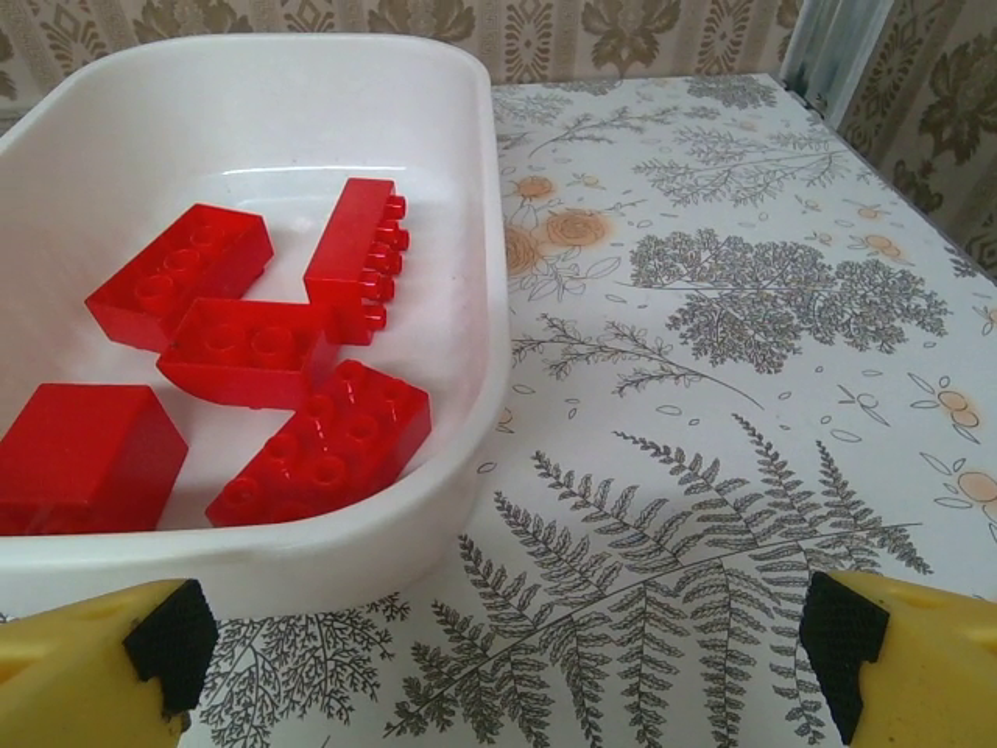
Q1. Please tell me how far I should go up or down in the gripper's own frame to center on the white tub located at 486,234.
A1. up: 3.5cm

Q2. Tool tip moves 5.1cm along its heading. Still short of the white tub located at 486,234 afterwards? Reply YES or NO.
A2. YES

